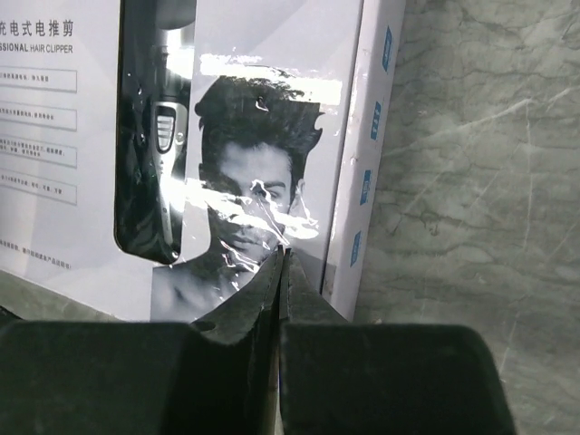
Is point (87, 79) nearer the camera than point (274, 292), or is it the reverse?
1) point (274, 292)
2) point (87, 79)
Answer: 1)
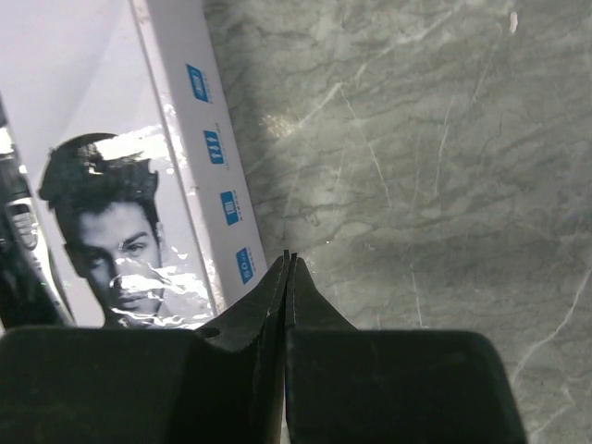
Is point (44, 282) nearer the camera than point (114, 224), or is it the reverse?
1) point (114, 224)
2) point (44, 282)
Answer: 1)
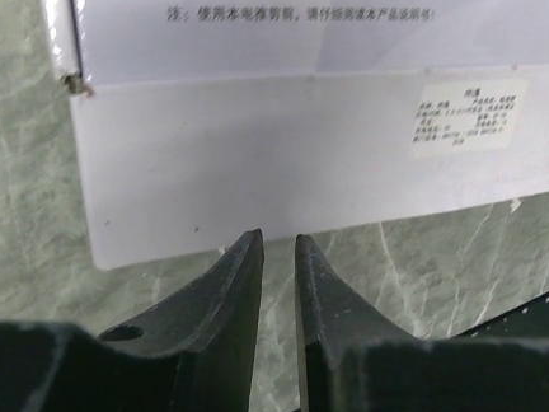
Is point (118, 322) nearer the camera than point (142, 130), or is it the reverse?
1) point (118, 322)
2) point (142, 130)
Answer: 2)
